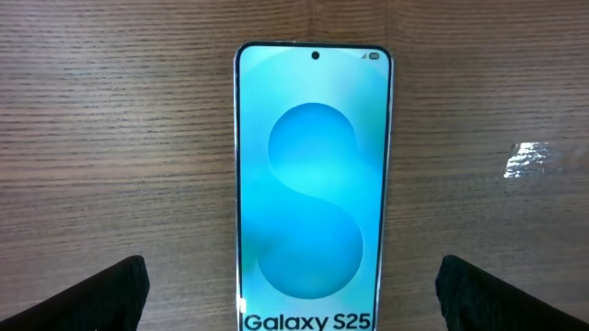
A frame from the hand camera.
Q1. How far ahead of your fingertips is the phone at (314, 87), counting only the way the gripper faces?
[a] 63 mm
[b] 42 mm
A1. a

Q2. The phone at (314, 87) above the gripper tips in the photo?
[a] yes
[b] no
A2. a

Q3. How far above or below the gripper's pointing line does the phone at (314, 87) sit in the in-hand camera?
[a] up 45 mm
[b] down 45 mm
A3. a

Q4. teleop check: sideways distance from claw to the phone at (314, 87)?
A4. right 9 mm

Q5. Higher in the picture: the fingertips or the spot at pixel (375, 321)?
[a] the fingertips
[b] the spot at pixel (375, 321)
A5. a

